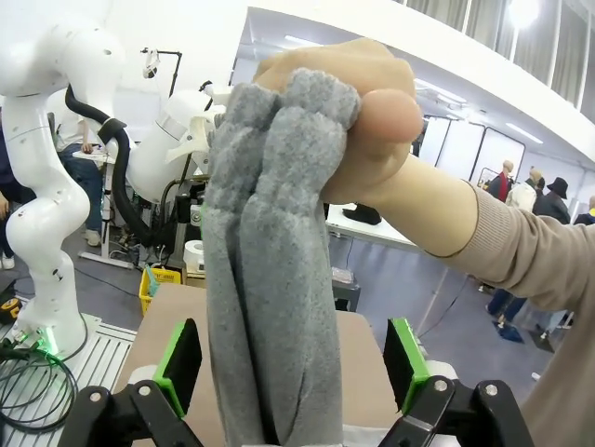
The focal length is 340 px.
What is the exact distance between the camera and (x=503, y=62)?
359.3cm

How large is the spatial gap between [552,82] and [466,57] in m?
1.650

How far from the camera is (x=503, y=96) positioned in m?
3.838

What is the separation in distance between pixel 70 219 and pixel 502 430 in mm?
769

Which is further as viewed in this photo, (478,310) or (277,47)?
(277,47)

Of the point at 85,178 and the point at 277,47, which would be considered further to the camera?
the point at 277,47

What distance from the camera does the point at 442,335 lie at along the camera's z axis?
2.565 m

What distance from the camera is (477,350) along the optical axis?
2.430m

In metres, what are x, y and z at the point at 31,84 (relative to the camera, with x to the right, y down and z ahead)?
(-0.502, -0.283, 0.446)

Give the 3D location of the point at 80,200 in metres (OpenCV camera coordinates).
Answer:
(-0.485, -0.076, 0.644)

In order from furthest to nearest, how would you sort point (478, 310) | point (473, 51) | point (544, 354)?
point (473, 51), point (478, 310), point (544, 354)

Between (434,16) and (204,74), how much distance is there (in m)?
3.069

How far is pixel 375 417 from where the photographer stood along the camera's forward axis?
0.602 m

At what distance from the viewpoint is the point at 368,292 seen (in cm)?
306.9

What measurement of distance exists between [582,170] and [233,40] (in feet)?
20.832

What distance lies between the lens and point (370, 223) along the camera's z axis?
77.22 inches

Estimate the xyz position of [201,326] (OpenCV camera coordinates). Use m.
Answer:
(-0.224, 0.213, 0.747)

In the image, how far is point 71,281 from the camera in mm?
638

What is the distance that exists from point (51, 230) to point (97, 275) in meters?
1.892

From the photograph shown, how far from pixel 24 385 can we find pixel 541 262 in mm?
978

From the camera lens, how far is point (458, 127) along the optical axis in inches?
210.60

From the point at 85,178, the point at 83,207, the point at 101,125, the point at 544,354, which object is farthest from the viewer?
the point at 544,354
